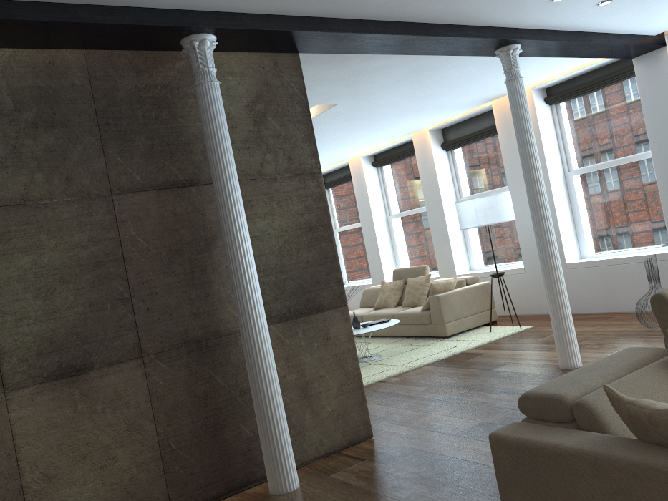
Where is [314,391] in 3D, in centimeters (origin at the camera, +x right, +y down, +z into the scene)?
(-14, 99, 448)

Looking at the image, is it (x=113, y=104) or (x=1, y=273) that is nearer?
(x=1, y=273)

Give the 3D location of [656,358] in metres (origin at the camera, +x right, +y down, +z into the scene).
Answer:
(1.41, 0.47, 2.77)

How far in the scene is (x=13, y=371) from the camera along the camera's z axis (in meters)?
3.48

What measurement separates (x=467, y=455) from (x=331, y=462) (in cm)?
94

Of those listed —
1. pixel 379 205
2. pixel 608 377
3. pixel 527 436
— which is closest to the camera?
pixel 527 436

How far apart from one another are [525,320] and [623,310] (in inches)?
51.1

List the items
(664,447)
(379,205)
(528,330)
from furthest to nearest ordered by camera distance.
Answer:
1. (379,205)
2. (528,330)
3. (664,447)

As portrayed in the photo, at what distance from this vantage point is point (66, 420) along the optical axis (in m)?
3.60

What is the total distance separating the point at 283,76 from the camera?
4.61 metres

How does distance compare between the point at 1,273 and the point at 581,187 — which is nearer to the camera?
the point at 1,273

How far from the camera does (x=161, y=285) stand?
3.97 meters

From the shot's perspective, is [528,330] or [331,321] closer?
[331,321]

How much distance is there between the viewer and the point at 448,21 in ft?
16.1

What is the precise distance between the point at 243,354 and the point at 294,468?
79 cm

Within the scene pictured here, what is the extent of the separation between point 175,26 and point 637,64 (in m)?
5.50

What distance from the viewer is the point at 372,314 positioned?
950 cm

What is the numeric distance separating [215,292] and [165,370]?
1.92 ft

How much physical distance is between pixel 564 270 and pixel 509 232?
128 cm

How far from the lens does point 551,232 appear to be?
18.3 ft

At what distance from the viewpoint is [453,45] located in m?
5.23

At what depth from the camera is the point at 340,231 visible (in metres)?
13.0

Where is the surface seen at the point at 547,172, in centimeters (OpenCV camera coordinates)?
(279, -102, 826)
